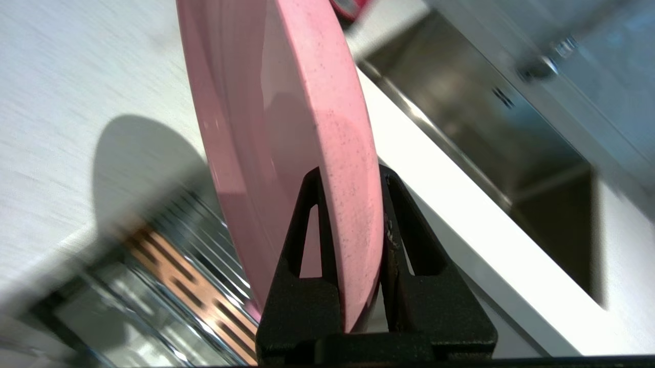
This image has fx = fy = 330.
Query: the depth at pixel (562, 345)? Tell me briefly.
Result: Pixel (562, 345) has a depth from the camera of 416 millimeters.
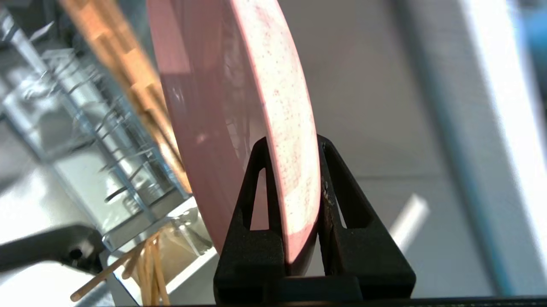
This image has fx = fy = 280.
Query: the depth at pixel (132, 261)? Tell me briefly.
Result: Pixel (132, 261) has a depth from the camera of 337 millimeters.
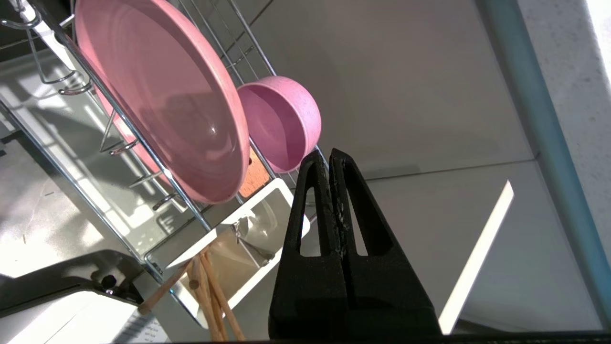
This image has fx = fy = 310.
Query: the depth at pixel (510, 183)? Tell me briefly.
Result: Pixel (510, 183) has a depth from the camera of 331 millimeters.
